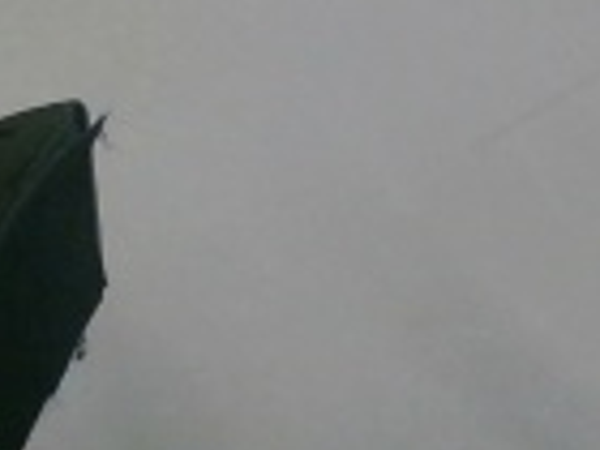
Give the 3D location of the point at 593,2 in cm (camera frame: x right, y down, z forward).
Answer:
(9.0, -6.8, 27.5)

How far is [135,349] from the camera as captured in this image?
0.544 feet

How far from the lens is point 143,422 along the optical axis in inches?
6.16

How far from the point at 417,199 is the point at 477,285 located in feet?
0.081

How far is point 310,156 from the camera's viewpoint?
206 millimetres

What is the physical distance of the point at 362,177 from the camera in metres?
0.204

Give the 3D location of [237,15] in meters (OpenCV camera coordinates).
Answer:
(-0.016, -0.054, 0.238)

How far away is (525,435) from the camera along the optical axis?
0.166 metres

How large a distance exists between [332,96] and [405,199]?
3.5 cm

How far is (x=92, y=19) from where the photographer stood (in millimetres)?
227

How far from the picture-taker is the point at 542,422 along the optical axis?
169mm

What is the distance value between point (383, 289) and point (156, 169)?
2.10 inches

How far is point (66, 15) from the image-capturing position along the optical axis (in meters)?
0.226

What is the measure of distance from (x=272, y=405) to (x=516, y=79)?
0.396ft

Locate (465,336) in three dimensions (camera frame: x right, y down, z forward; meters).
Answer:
(0.032, 0.021, 0.179)

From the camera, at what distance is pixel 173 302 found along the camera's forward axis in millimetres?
174

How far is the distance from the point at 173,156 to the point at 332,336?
0.177 feet

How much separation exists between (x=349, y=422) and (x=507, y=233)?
61 mm
